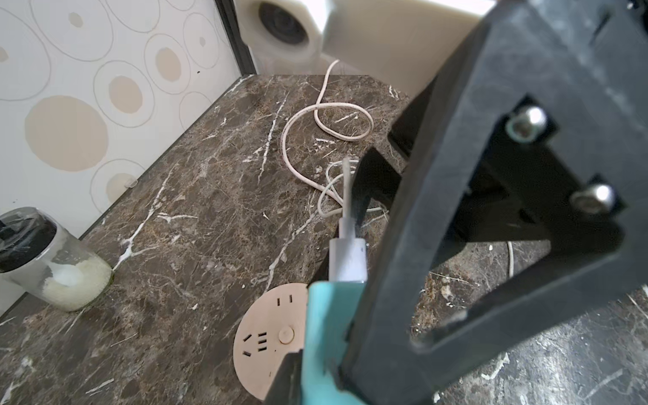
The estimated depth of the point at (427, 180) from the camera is 0.060 m.
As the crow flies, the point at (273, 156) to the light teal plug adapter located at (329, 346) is 0.452 m.
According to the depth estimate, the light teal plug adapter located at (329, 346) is 0.078 m from the camera.
